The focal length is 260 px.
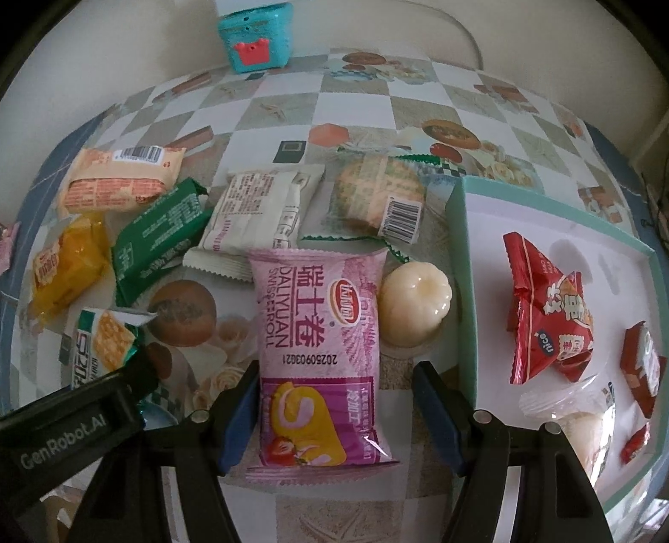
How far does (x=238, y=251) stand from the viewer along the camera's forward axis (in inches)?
4.99

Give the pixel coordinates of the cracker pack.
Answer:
[100,340]

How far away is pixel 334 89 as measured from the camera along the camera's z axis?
0.219 meters

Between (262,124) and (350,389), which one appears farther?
(262,124)

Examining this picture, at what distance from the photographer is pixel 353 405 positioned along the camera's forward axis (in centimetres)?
8.5

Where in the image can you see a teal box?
(257, 34)

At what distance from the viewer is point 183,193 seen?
0.447 ft

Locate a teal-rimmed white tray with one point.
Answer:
[466,267]

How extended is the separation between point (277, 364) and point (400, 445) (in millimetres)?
76

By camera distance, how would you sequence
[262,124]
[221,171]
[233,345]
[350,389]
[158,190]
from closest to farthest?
1. [350,389]
2. [233,345]
3. [158,190]
4. [221,171]
5. [262,124]

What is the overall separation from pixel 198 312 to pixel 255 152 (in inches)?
4.92

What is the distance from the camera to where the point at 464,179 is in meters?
0.127

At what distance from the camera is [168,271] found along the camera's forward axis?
142 mm

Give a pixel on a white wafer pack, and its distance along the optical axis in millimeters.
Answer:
(257, 217), 134 millimeters

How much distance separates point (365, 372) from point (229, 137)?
20.9cm

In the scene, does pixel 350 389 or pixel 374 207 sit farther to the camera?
pixel 374 207

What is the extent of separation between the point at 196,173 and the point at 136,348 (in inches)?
5.40

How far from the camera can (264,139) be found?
0.613 feet

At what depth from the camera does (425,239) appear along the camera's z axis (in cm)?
14.9

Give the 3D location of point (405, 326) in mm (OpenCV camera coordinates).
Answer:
(30, 23, 105)

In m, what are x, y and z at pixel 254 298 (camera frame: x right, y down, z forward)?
(-0.043, 0.014, 0.138)

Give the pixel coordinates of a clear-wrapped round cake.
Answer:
(376, 195)

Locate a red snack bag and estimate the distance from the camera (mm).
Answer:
(546,310), 93 mm
